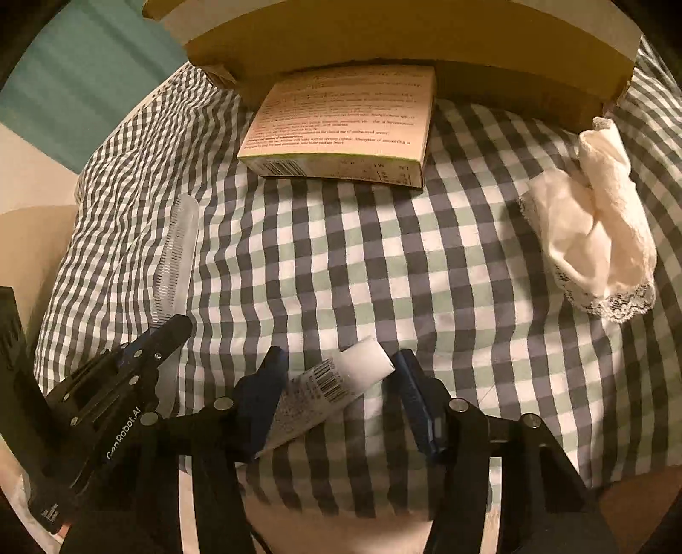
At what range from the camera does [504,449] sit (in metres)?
0.061

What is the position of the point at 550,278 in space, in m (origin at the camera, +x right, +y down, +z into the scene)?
(0.093, -0.003, 0.090)

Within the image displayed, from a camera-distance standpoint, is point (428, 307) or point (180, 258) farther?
point (180, 258)

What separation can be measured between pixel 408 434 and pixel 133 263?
26.2 centimetres

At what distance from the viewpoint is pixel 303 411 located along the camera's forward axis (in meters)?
0.107

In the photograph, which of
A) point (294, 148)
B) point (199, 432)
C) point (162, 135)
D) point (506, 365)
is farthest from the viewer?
point (162, 135)

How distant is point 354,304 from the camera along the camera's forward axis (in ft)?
0.400

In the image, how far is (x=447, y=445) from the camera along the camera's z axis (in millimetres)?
63

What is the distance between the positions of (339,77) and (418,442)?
17.7cm

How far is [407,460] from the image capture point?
0.092 meters

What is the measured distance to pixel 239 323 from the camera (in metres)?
0.142

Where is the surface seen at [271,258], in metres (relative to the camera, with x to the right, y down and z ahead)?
(-0.039, -0.016, 0.143)

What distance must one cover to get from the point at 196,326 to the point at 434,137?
0.616 ft

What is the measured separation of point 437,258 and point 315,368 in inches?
2.90

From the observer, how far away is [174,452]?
0.060m

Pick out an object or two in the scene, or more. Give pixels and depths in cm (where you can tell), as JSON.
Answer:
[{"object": "tube", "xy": [328, 394], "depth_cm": 10.6}, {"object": "cardboard box", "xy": [384, 51]}]

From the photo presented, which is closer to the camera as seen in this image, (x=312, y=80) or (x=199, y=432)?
(x=199, y=432)

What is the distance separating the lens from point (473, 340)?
10.0cm
